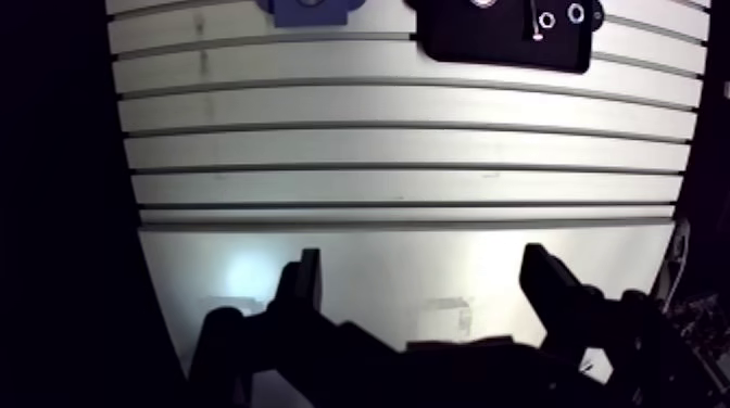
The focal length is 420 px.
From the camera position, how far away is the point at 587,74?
0.43 meters

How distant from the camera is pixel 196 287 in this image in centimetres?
55.4

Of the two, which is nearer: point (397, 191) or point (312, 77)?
point (312, 77)

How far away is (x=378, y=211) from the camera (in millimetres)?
514

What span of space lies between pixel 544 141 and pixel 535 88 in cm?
6.8

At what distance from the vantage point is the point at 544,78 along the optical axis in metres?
0.44

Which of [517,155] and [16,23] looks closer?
[16,23]

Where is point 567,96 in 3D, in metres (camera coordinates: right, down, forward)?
(0.265, -0.137, 0.444)

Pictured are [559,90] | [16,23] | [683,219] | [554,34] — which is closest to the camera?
[16,23]

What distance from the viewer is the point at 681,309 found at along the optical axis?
1737 mm

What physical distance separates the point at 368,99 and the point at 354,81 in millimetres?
25

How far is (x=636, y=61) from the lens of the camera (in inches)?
16.59

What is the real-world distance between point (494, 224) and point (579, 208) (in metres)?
0.13

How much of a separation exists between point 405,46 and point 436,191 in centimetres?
17.8

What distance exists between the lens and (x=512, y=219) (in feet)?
1.70

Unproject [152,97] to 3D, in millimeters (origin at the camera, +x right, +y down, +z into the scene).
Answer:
(-236, -134, 449)

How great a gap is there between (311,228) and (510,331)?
347 mm

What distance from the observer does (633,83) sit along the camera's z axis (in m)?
0.43

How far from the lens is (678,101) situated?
43.5cm

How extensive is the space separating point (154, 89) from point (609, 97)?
568 millimetres

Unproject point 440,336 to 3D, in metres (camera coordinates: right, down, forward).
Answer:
(0.137, 0.193, 0.593)

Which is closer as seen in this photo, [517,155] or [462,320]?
[517,155]

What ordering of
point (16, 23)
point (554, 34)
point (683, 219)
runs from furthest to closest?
1. point (683, 219)
2. point (554, 34)
3. point (16, 23)
